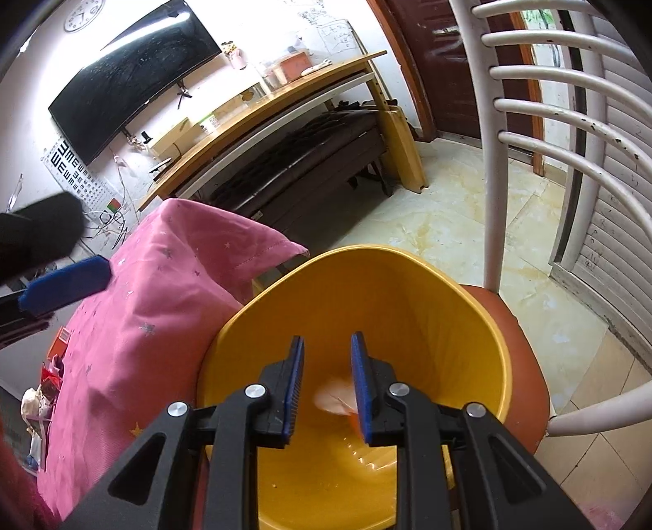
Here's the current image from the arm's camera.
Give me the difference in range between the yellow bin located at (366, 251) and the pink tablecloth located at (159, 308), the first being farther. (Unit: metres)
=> 0.06m
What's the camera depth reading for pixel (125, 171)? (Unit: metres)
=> 1.05m
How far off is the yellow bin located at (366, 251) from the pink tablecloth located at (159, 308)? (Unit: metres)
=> 0.18m
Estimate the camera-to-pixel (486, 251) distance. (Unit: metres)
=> 0.32m
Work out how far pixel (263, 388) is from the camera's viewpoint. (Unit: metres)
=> 0.08m
